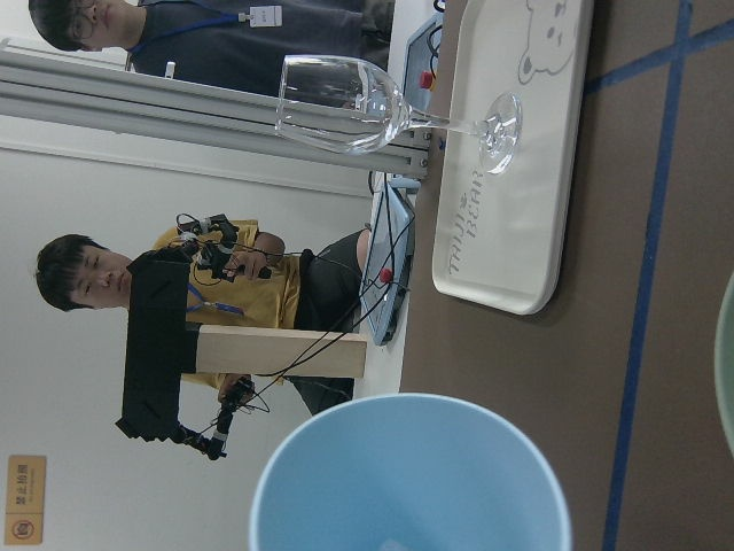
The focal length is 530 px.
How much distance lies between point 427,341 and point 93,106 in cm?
43.8

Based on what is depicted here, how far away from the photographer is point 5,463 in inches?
89.31

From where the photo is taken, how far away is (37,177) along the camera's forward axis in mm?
2254

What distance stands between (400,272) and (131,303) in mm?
609

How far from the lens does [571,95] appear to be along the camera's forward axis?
0.360 m

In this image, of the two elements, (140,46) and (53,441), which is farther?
(53,441)

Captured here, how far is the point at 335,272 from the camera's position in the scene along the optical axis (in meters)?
1.497

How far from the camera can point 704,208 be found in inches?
10.21

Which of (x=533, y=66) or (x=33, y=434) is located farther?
(x=33, y=434)

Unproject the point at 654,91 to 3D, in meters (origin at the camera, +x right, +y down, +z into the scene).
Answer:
(0.161, -0.105, 0.299)

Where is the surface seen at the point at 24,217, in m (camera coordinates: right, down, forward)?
(-1.451, -0.258, 2.251)

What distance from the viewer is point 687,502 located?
25.4 centimetres

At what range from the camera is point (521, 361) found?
1.347 feet

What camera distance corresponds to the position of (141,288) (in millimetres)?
1166

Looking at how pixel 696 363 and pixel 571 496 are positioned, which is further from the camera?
pixel 571 496

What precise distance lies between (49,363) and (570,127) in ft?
8.204

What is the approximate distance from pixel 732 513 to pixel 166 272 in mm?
1125

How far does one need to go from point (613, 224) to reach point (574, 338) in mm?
78

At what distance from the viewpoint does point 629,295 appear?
0.305 m

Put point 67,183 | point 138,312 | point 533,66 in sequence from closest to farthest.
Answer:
point 533,66, point 138,312, point 67,183

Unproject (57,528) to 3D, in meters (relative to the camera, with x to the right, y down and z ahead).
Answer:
(-1.362, 1.100, 2.333)

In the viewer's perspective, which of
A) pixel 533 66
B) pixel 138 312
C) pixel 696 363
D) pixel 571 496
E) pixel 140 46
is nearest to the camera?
pixel 696 363

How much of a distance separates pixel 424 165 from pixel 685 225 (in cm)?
40.0
